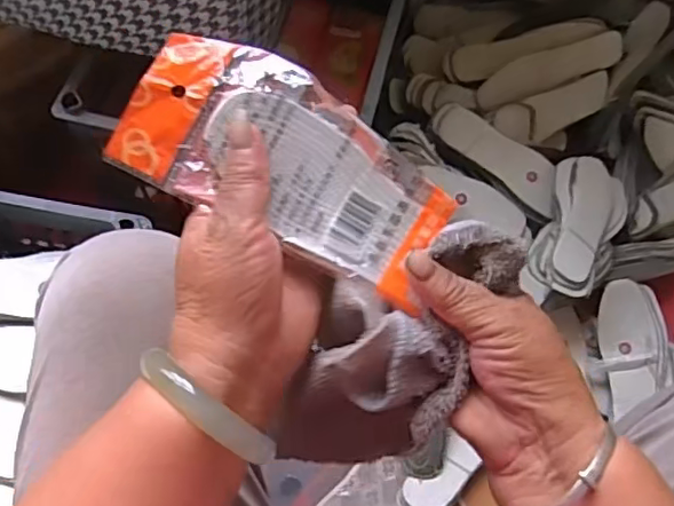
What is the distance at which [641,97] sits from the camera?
1.002 meters

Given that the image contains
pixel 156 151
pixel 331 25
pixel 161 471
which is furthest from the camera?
pixel 331 25

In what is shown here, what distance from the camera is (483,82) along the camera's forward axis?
0.994 meters

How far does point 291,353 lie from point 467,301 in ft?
0.284

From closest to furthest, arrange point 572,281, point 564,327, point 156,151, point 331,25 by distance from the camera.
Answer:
point 156,151, point 572,281, point 564,327, point 331,25

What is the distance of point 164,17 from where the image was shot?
0.655 metres

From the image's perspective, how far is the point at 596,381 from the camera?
2.784ft

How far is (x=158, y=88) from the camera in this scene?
0.307m

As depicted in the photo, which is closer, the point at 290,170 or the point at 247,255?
the point at 247,255

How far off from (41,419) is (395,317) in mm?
232

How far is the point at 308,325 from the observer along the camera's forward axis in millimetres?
319

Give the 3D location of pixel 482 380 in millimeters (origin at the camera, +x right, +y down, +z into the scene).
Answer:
(68, 60, 303)

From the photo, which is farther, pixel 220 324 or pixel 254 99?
pixel 254 99

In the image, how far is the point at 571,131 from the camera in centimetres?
104.4

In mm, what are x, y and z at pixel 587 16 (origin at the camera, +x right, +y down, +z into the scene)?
(400, -378, 1035)

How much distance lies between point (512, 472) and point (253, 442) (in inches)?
4.74

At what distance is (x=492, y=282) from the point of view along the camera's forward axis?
0.309 meters

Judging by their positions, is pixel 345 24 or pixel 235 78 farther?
pixel 345 24

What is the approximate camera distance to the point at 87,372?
15.06 inches

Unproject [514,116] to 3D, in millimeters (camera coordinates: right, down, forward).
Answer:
(263, -203, 962)

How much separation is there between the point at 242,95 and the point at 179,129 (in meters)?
0.034

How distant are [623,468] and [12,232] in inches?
25.85

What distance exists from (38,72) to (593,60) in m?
0.801
